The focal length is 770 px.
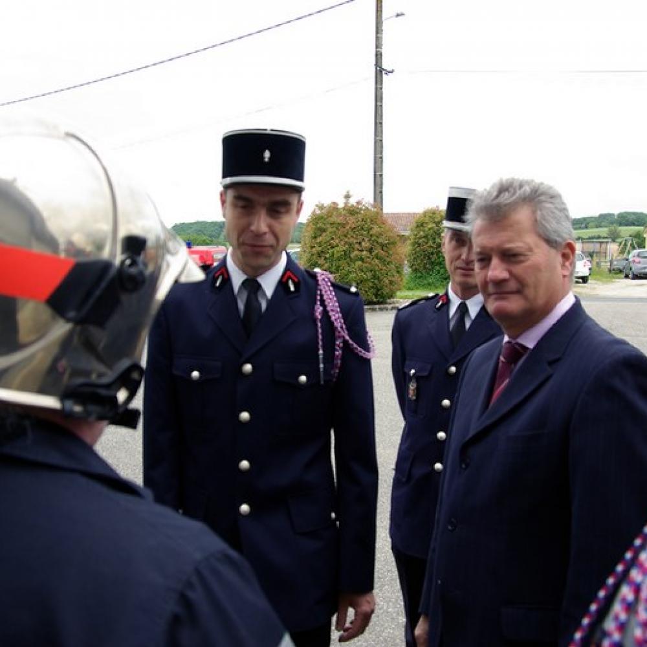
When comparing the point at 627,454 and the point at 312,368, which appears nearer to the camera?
the point at 627,454

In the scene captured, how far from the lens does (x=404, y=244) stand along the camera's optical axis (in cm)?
2147

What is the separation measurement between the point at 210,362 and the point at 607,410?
1.12m

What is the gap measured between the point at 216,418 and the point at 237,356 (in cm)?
19

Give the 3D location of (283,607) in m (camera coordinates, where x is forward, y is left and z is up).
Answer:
(2.20, 0.12, -0.81)

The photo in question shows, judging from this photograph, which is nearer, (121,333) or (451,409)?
(121,333)

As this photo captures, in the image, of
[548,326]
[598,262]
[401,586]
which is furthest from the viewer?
[598,262]

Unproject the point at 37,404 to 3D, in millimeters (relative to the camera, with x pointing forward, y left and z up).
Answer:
(955, 356, -101)

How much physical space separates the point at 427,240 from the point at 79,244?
21347 mm

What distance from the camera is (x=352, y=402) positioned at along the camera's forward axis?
7.72 feet

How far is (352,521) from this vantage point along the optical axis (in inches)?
91.4

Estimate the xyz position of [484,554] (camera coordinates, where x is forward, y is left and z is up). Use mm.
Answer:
(1874, -392, -563)

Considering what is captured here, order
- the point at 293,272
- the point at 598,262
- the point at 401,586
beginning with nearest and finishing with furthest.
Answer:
the point at 293,272 < the point at 401,586 < the point at 598,262

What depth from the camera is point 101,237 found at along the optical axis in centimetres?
102

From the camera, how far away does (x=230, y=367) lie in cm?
227

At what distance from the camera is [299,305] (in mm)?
2371

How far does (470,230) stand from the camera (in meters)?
2.35

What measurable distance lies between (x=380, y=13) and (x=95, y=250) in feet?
67.2

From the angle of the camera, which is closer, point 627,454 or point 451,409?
point 627,454

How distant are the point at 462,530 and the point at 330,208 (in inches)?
629

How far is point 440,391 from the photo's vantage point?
115 inches

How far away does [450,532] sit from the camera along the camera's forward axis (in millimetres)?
1994

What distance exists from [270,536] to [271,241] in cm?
87
